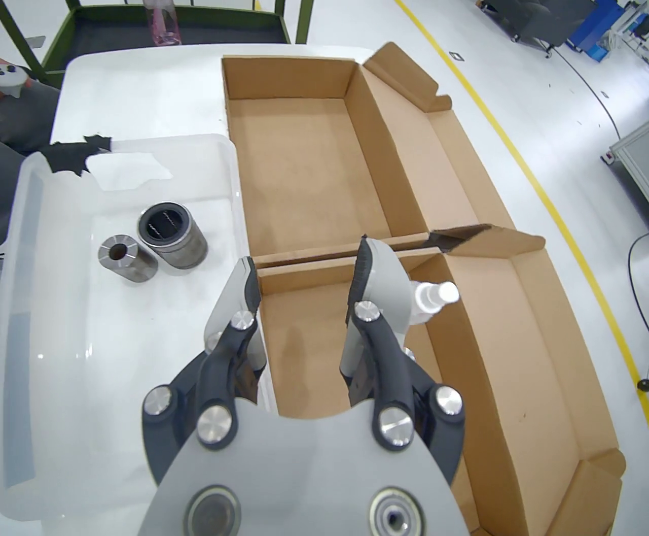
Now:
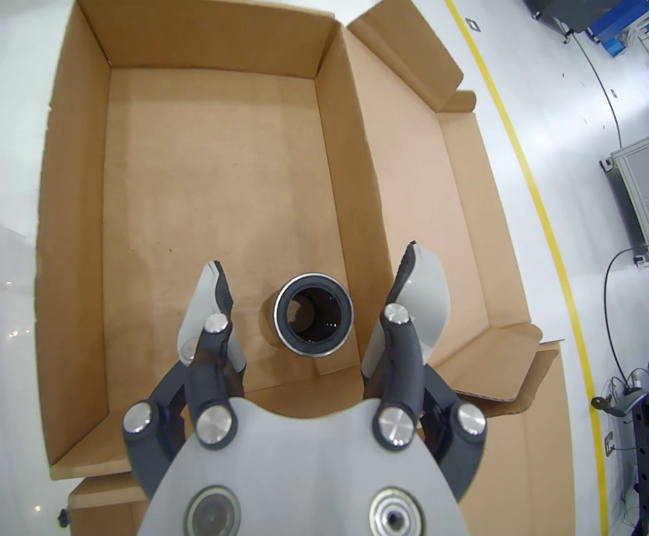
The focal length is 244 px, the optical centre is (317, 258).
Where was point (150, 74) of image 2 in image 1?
[251, 103]
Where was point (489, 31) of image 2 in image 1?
[472, 59]
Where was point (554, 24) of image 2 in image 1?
[534, 42]
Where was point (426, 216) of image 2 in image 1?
[425, 163]
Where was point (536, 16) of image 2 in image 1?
[515, 39]
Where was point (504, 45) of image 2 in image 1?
[489, 70]
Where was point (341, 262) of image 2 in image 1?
[375, 196]
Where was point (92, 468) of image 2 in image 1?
[266, 259]
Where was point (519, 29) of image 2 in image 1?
[501, 53]
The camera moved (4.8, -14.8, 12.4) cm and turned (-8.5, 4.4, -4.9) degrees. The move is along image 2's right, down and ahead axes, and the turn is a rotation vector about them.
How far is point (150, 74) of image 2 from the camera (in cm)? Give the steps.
Same point in image 1: (251, 103)
Lens distortion: too large to triangulate
Estimated depth ~ 22.1 cm
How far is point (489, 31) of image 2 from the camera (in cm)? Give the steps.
Same point in image 1: (472, 59)
Lens distortion: too large to triangulate
Estimated depth ~ 160.4 cm
